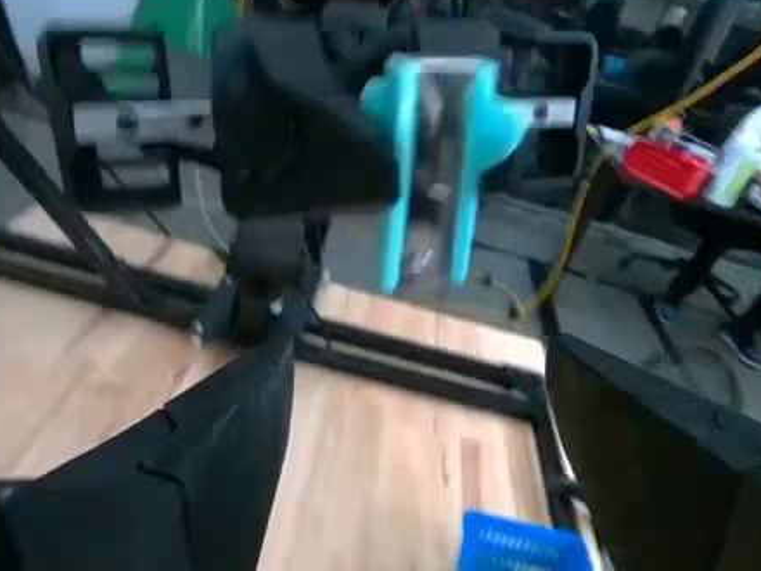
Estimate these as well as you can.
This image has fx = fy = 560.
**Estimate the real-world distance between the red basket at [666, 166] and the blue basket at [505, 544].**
Roughly 6.9 feet

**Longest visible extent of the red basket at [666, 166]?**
Roughly 1.0 feet

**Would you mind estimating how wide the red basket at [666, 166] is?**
Roughly 0.6 feet

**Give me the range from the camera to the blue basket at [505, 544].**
Roughly 1.6 feet

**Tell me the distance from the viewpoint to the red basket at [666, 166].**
Roughly 7.2 feet

